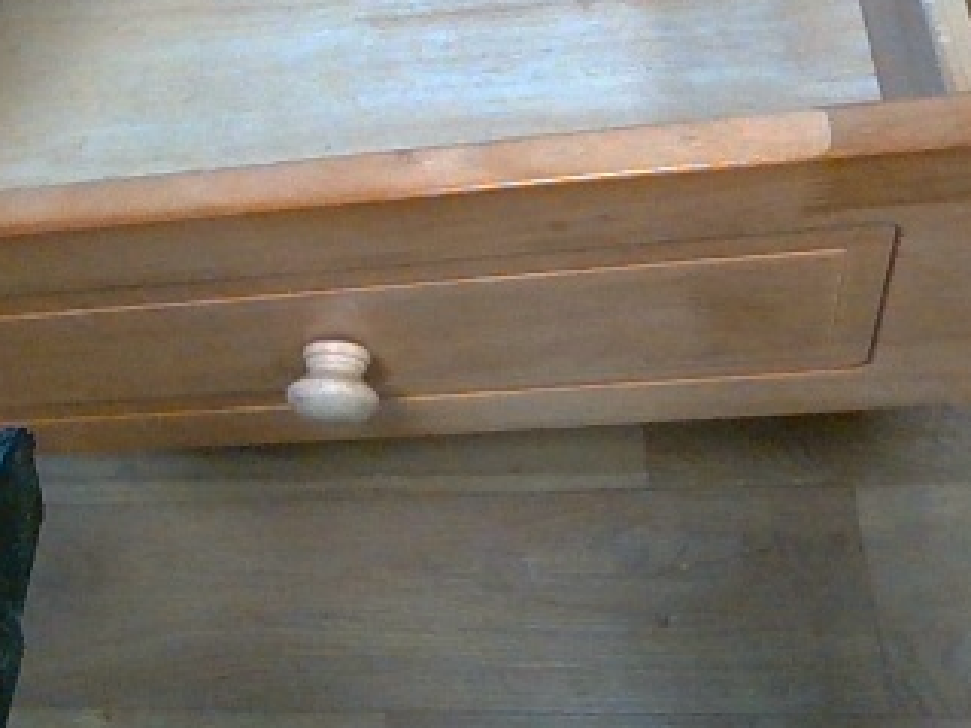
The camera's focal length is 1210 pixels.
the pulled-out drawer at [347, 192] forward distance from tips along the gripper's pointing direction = 15.7 centimetres.
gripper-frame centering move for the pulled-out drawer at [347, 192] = Left 2.3 centimetres, down 6.6 centimetres.
